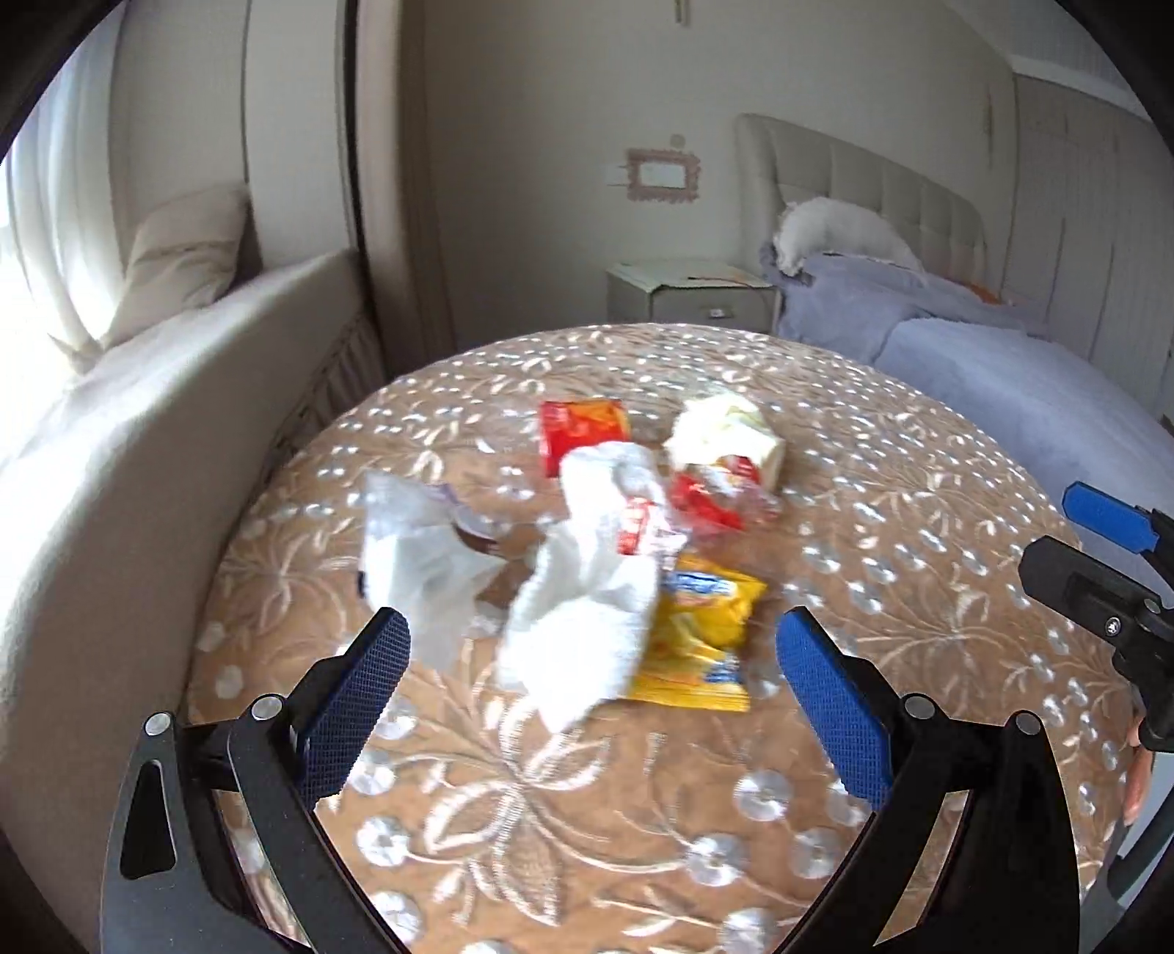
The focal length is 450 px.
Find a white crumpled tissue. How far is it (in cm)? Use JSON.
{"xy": [580, 624], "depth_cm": 17.8}
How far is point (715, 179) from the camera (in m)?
1.304
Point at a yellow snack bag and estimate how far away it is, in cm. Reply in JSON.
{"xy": [698, 632], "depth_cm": 19.4}
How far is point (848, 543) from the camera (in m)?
0.263
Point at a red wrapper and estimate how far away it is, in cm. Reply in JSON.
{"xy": [584, 434], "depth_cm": 29.4}
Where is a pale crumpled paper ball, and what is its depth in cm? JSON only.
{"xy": [727, 437], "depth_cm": 27.7}
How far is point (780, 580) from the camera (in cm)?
24.3
